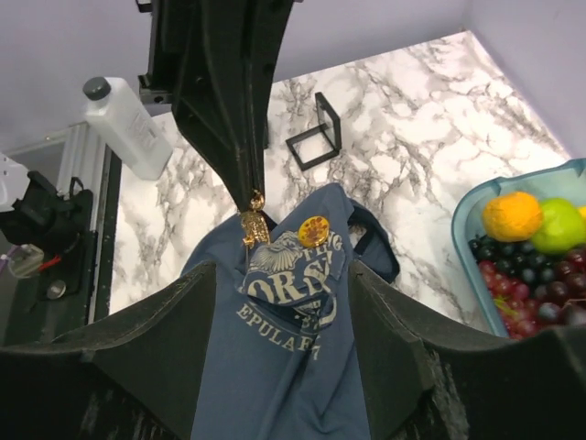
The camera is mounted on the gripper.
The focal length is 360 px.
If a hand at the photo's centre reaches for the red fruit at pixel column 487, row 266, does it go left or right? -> right
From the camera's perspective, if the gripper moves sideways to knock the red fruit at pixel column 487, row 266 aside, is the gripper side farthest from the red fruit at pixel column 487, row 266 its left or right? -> left
